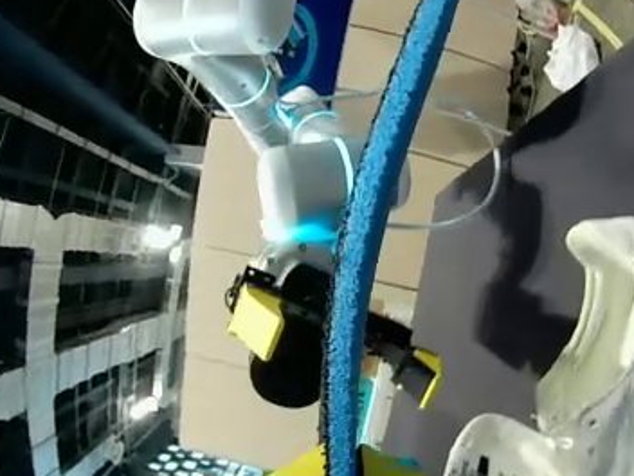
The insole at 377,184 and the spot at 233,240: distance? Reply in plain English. About 2.26 m, straight-line.
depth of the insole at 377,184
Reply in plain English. Roughly 0.07 m from the viewpoint.
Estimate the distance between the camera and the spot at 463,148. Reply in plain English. I'd say 2.20 m.
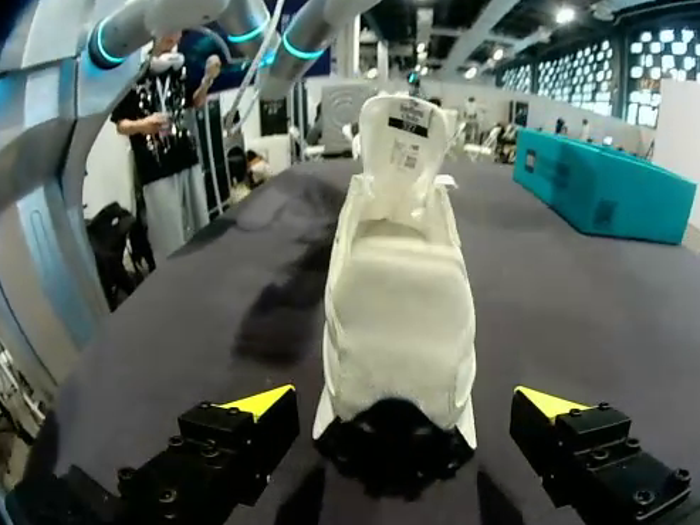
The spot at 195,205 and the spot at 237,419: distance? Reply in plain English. About 1.62 m, straight-line.
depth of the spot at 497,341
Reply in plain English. Roughly 0.21 m from the viewpoint.
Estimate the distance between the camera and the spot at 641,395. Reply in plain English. I'd say 0.12 m.
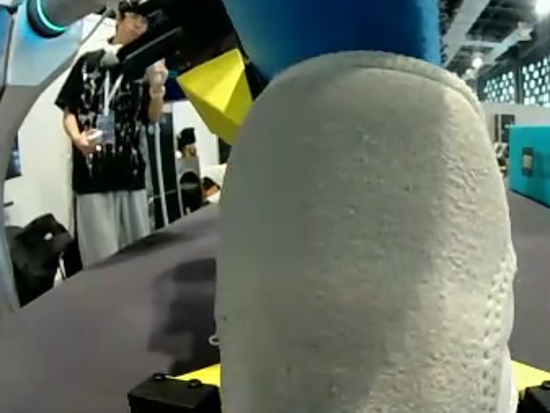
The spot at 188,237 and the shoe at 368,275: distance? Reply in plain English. About 0.44 m, straight-line.
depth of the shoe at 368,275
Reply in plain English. Roughly 0.05 m from the viewpoint.
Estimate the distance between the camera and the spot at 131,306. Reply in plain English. I'd say 0.27 m.
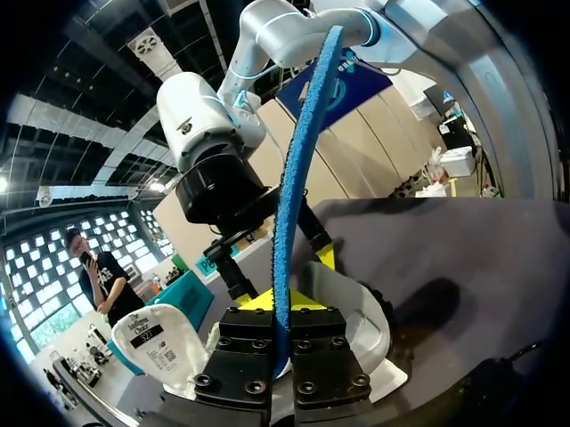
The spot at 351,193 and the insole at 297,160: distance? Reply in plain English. About 2.25 m, straight-line.
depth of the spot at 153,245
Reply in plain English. Roughly 5.87 m from the viewpoint.
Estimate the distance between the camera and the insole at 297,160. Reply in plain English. I'd say 0.07 m.
